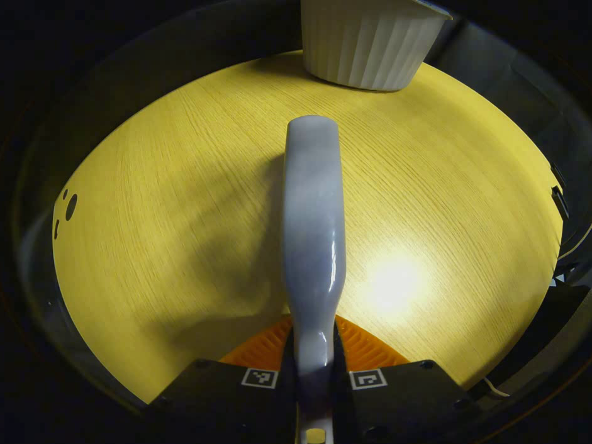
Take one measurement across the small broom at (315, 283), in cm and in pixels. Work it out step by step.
True size ~ 2.7 cm
Opposite edges: (285, 283), (343, 283)
Size in pixels = 343 - 285 = 58 px
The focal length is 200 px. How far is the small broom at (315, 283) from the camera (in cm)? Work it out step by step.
Distance = focal length * true size / size in pixels = 200 * 2.7 / 58 = 9.3 cm
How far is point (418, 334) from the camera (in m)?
0.124
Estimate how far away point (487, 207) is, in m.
0.163
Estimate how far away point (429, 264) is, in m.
0.140
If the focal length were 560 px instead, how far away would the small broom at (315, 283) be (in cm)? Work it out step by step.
Distance = focal length * true size / size in pixels = 560 * 2.7 / 58 = 26.1 cm
